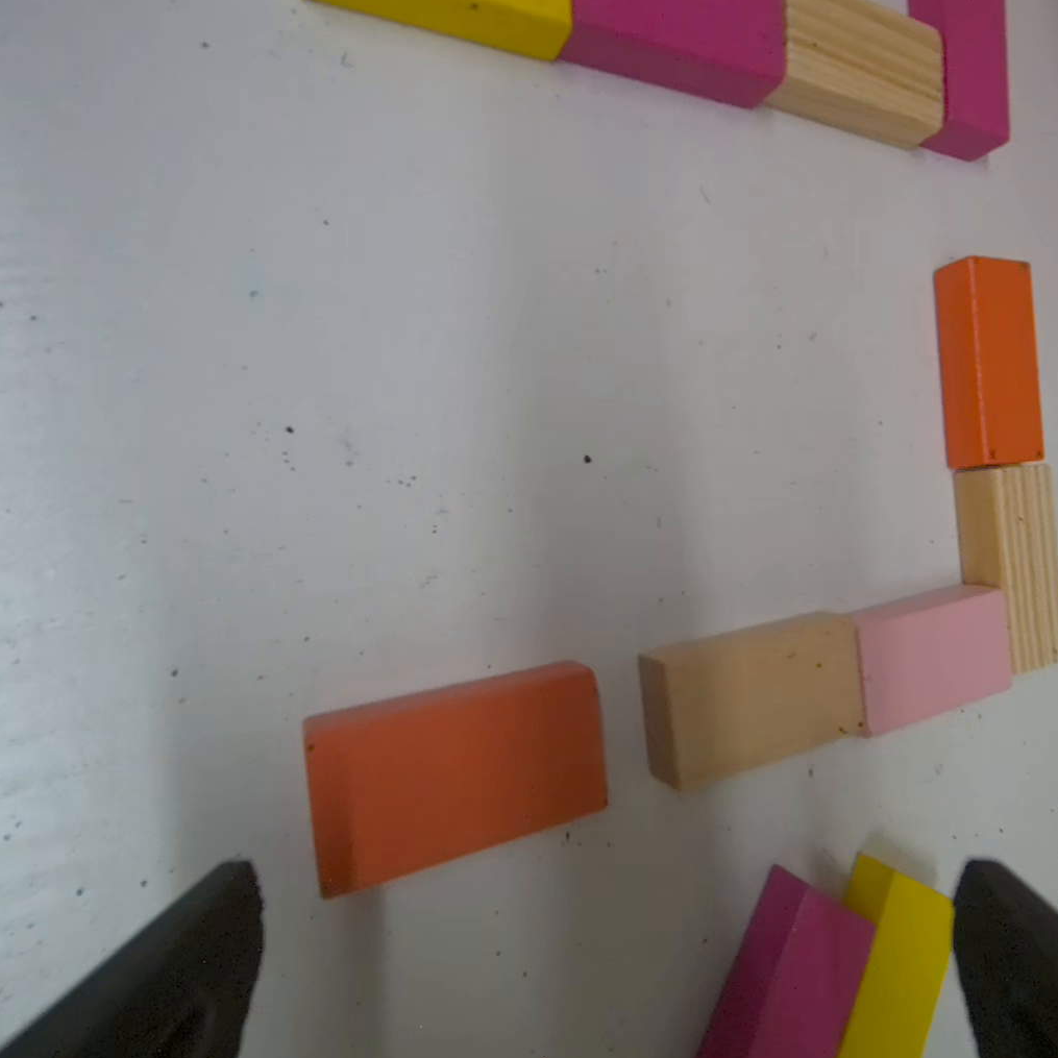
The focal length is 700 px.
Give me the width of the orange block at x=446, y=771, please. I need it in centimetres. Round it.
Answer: About 3 centimetres.
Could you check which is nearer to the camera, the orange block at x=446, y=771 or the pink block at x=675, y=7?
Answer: The orange block.
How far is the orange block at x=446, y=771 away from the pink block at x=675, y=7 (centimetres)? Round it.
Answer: About 18 centimetres.
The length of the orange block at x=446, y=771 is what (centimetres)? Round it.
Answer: About 6 centimetres.
